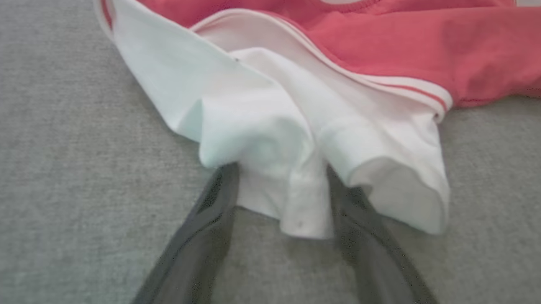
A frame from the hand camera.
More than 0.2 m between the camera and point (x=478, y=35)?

No

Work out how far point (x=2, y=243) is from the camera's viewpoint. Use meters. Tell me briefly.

It's about 0.081 m away.

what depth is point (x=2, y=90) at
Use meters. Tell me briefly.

The depth is 0.113 m.

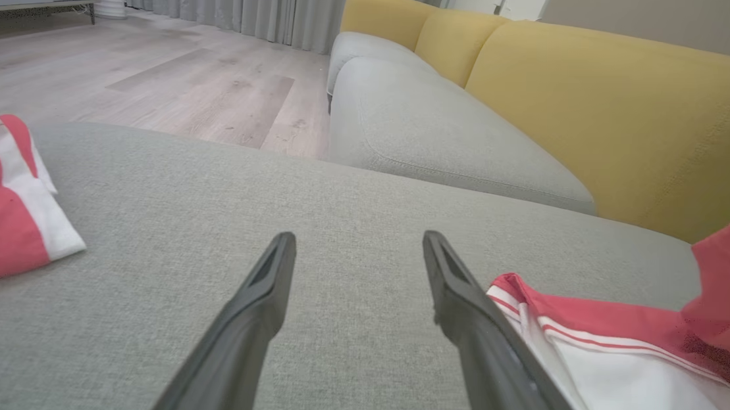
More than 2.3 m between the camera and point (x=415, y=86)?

No

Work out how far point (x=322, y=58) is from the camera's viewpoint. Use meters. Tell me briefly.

It's about 3.190 m away.

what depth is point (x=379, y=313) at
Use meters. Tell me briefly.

The depth is 0.218 m.

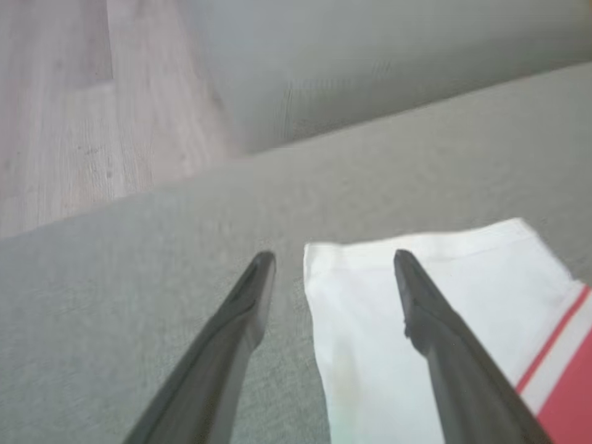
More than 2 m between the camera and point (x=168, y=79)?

No

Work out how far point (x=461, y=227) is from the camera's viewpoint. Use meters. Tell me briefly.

It's about 0.178 m away.

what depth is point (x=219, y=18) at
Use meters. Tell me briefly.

The depth is 0.421 m.

